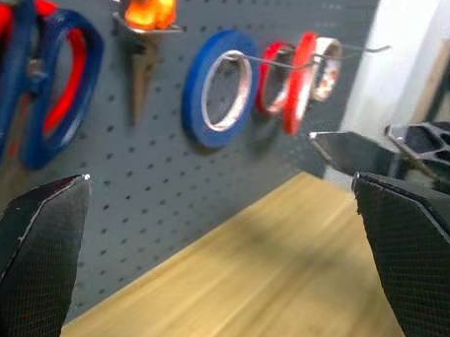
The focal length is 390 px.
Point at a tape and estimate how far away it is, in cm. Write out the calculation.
Location: (225, 43)
Edge pixels: (202, 144), (240, 32)
Apparent size = √((240 − 202)² + (144 − 32)²) = 118 px
Actual size ≈ 10.8 cm
Distance = focal length × actual size ÷ apparent size = 390 × 10.8 ÷ 118 = 35.7 cm
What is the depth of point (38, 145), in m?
0.172
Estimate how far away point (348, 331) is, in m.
0.378
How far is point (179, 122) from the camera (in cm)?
34.9
